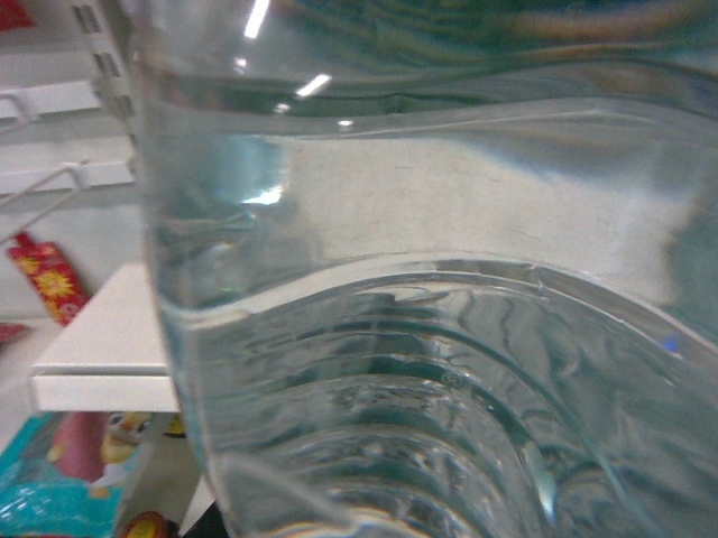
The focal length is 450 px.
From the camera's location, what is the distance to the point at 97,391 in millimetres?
333

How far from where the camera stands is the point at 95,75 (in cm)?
53.4

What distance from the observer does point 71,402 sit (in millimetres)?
339

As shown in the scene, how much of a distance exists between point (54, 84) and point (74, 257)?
0.29 metres

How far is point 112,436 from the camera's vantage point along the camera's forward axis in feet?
1.72

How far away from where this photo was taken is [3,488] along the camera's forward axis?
497mm

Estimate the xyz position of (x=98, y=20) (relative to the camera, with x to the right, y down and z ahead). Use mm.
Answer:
(-308, -297, 504)

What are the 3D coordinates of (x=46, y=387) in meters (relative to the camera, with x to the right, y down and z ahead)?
(-0.245, 0.081, 0.337)

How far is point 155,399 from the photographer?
1.075 feet

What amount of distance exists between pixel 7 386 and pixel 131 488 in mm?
338

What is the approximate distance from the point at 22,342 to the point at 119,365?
573 millimetres

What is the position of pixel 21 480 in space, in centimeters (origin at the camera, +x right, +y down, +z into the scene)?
(-38.6, 22.2, 49.6)

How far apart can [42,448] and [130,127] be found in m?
0.41

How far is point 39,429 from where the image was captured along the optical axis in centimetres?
56.0

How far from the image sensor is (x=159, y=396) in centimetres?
32.6

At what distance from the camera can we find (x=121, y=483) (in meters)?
0.49

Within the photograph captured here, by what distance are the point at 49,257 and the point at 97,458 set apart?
14.27 inches

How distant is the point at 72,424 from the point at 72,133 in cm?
36.8
